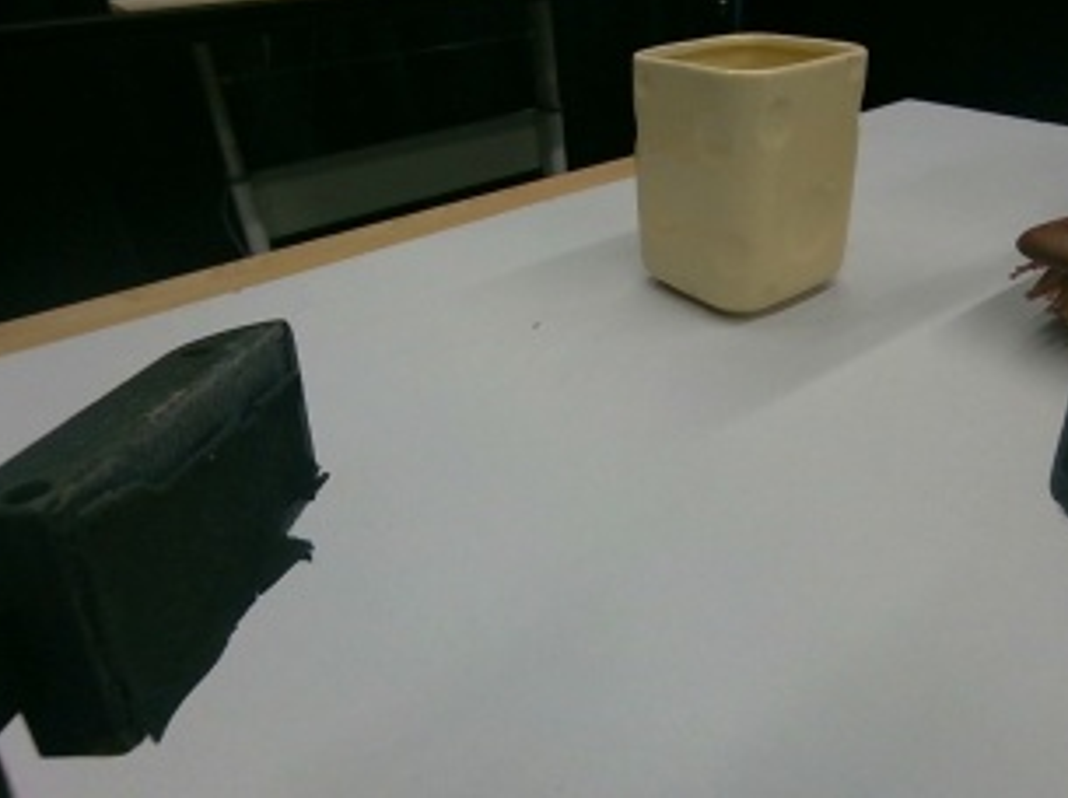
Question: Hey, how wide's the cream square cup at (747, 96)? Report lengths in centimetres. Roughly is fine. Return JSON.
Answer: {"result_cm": 10}

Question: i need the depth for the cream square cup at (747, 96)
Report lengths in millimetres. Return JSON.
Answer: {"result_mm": 293}

